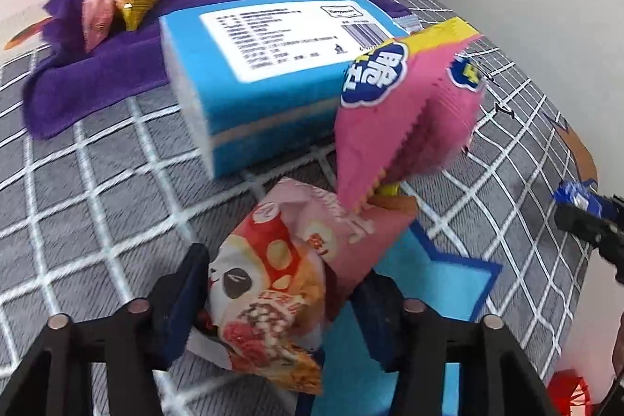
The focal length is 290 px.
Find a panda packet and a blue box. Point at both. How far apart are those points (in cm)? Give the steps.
Panda packet: at (286, 271), depth ≈ 8.8 cm
Blue box: at (255, 70), depth ≈ 12.1 cm
Offset in the image plane ≈ 7.8 cm
Depth offset = 12.1 - 8.8 = 3.3 cm
Total distance = √(offset in the image plane² + depth offset²) = √(7.8² + 3.3²) = 8.5 cm
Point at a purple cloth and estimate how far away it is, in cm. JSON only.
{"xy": [70, 84], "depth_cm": 14.3}
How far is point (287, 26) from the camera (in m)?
0.142
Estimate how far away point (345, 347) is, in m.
0.111
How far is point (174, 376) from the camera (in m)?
0.096
